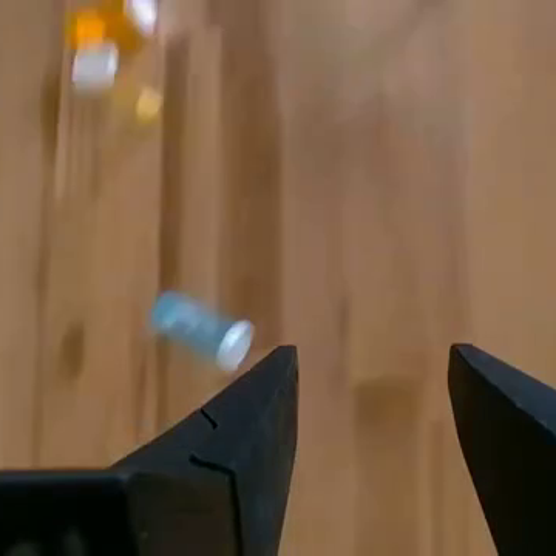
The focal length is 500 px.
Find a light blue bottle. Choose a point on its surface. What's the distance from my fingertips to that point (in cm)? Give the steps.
Where the fingertips would meet: pixel (382, 365), depth ≈ 10.9 cm
Light blue bottle: pixel (216, 334), depth ≈ 31.8 cm
Ahead = object depth - fingertip depth = 31.8 - 10.9 = 20.9 cm
Right of the fingertips ≈ -8.5 cm
Down from the fingertips ≈ 1.6 cm
Total distance = √(ahead² + right² + down²) = √(20.9² + (-8.5)² + 1.6²) = 22.6 cm
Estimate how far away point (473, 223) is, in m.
0.298
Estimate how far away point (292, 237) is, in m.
0.321
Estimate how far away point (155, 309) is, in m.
0.334
